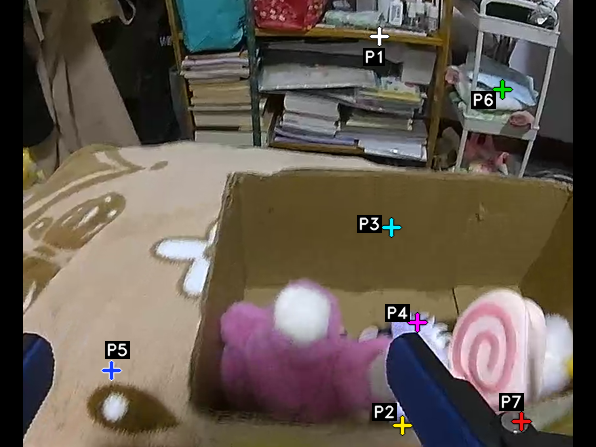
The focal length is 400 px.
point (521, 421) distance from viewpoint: 7.2 centimetres
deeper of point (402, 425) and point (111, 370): point (111, 370)
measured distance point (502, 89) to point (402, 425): 88.1 centimetres
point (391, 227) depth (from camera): 26.0 centimetres
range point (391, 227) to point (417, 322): 6.3 centimetres
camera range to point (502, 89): 80.3 centimetres
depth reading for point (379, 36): 87.7 centimetres
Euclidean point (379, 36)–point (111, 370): 89.7 centimetres
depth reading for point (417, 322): 23.4 centimetres
